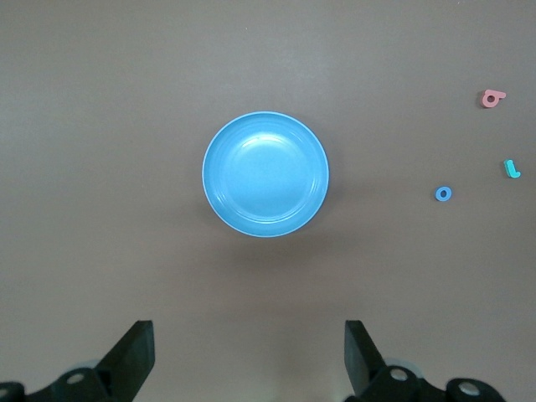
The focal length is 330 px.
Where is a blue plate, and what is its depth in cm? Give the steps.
Pixel: (265, 163)
Edge pixels: (203, 174), (328, 174)
Size in pixels = 328 - 203 = 125 px
Actual size: about 19.5 cm
Depth = focal length * actual size / size in pixels = 330 * 19.5 / 125 = 51.5 cm
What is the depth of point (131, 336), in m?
0.131
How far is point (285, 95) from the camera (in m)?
0.500
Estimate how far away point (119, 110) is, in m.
0.510
